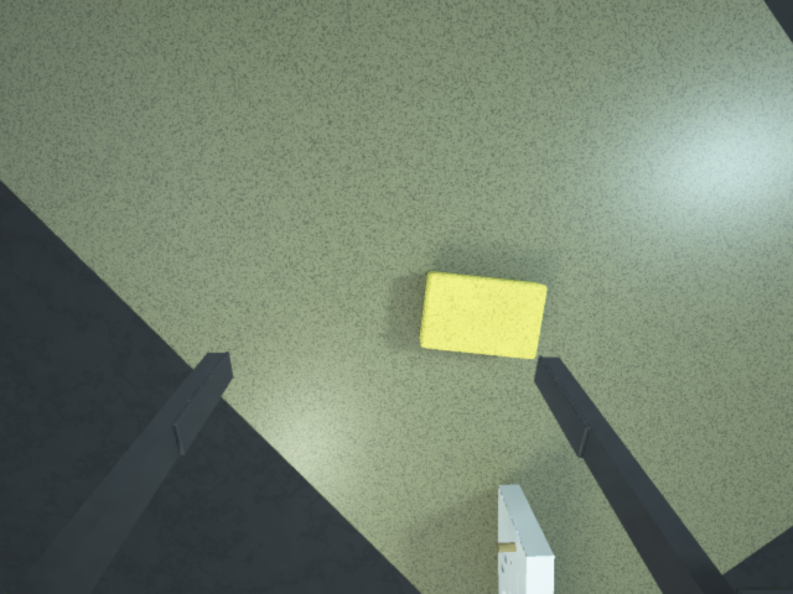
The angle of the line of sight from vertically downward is 9°.
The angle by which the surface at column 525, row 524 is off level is 90°.
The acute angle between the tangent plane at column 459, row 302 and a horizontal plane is 0°.
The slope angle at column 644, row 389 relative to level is 0°.
